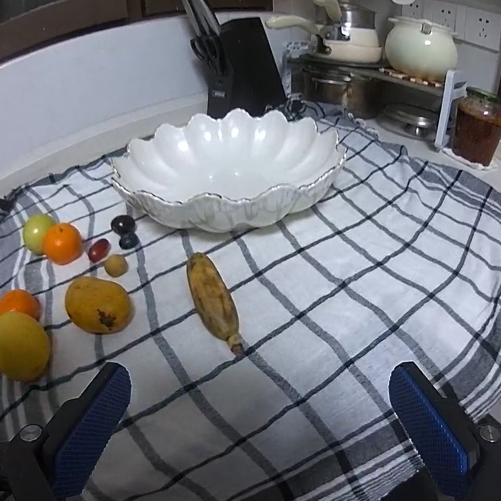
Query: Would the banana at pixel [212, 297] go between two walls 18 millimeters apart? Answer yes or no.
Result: no
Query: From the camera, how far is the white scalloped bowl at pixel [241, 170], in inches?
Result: The depth is 17.5 inches.
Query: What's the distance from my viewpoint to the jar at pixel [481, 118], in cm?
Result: It's about 43.2 centimeters away.
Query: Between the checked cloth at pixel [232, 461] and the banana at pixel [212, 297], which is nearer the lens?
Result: Pretty sure it's the checked cloth.
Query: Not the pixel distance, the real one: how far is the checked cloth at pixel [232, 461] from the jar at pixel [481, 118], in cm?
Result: Estimated: 63.5 centimeters.
